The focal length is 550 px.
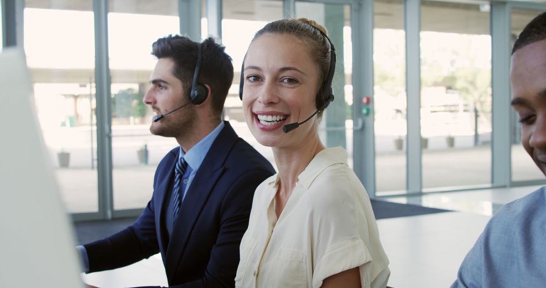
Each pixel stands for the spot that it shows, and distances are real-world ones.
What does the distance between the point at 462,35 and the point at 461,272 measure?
7.84 meters

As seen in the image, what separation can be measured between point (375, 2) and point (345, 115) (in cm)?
166

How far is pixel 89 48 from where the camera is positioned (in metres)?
6.08

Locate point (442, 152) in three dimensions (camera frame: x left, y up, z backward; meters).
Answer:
(-2.56, -0.12, -8.25)

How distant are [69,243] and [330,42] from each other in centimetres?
121

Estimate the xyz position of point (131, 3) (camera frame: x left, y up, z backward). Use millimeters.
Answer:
(1616, 1613, -6252)

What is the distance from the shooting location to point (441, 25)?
8.13m

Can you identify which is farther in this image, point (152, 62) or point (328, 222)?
point (152, 62)

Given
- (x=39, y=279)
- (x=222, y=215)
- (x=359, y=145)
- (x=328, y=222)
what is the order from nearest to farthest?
(x=39, y=279)
(x=328, y=222)
(x=222, y=215)
(x=359, y=145)

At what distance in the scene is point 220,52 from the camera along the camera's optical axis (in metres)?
2.04

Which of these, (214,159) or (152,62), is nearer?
(214,159)

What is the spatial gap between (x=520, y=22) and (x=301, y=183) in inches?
328

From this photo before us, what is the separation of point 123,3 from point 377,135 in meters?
3.81

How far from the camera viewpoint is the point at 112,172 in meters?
6.29

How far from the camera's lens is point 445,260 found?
13.1 ft

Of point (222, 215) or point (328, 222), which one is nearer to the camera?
point (328, 222)

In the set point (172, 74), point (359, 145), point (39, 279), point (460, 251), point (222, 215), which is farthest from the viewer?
point (359, 145)

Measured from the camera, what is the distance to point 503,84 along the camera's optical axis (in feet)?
27.4

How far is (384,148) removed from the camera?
7.74 metres

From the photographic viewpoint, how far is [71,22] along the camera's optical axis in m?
6.00

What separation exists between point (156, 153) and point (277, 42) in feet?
17.4

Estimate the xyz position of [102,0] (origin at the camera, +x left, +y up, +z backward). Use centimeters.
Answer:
(189, 160, -606)

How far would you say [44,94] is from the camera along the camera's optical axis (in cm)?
602
